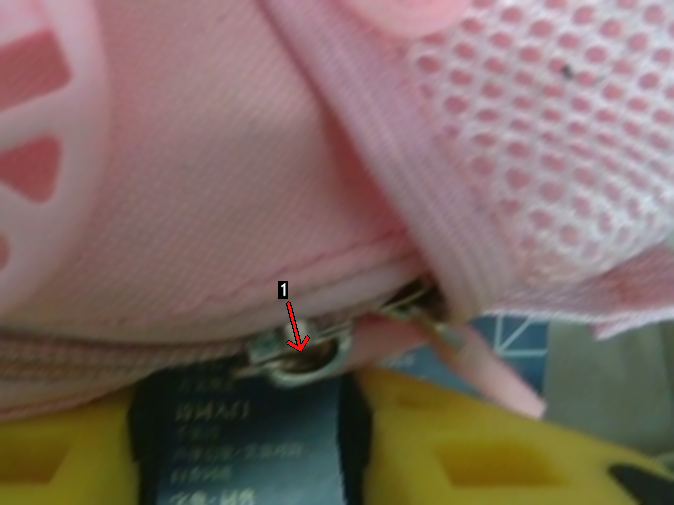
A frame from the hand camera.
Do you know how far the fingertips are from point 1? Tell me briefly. 0.7 in from the fingertips.
